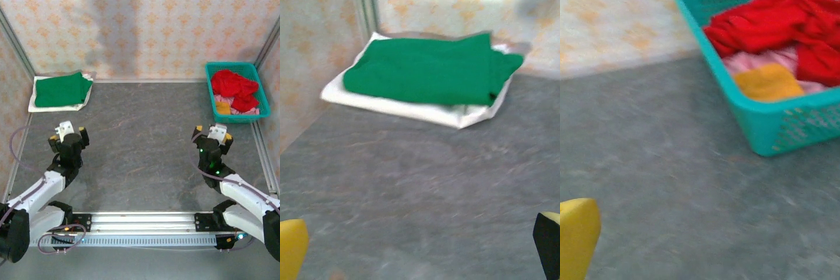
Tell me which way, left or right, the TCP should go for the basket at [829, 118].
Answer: right
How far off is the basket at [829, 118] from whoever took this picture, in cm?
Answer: approx. 29.9 cm
